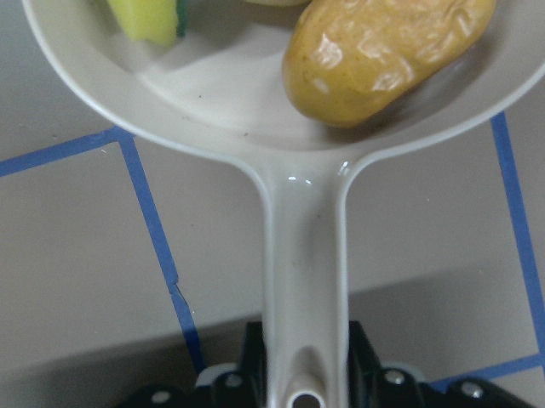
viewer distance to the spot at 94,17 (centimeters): 18.3
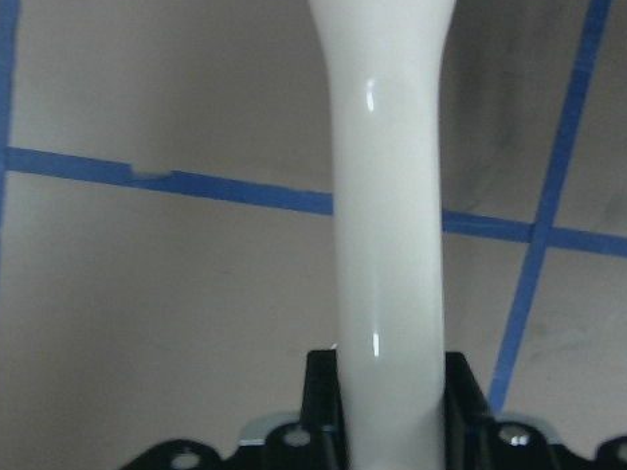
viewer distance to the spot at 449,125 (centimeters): 27.9
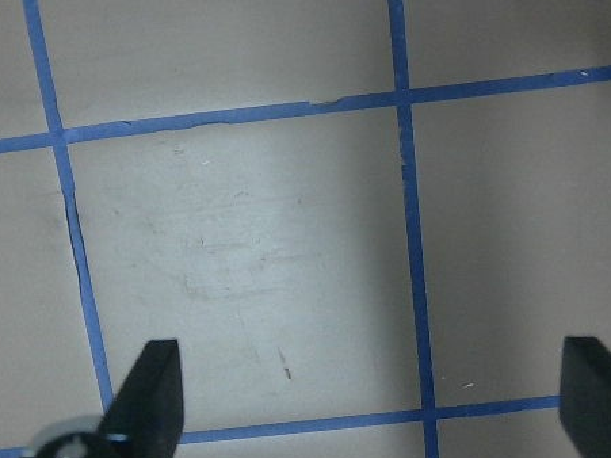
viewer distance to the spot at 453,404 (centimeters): 48.2
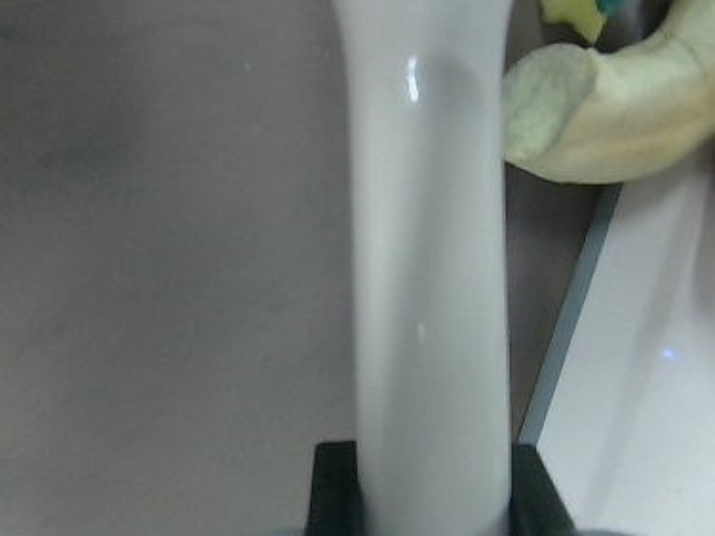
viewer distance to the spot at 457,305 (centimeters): 13.4
